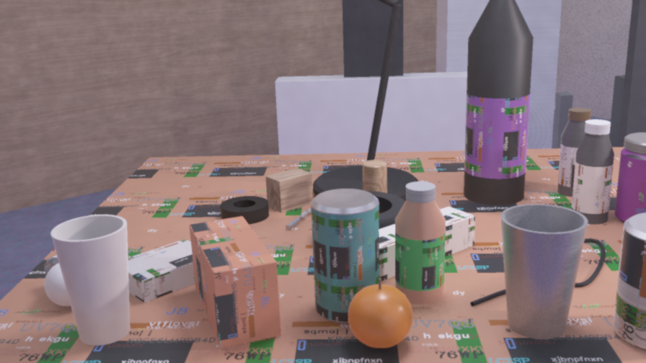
Q1. In terms of depth, which comes first from the camera: the box at pixel (235,281) or the surface at (546,167)?
A1. The box at pixel (235,281), by the look of it.

Q2. What's the camera depth reading for the can at pixel (344,249)? I need it in cm.
A2. Somewhere near 64.5 centimetres.

Q3. Is the cup at pixel (96,275) nearer than 100 centimetres to the camera or not? Yes or no?
A3. Yes

Q4. Which of the two, the surface at (362,287) or the surface at (34,244), is further from the camera?
A4. My answer is the surface at (34,244).

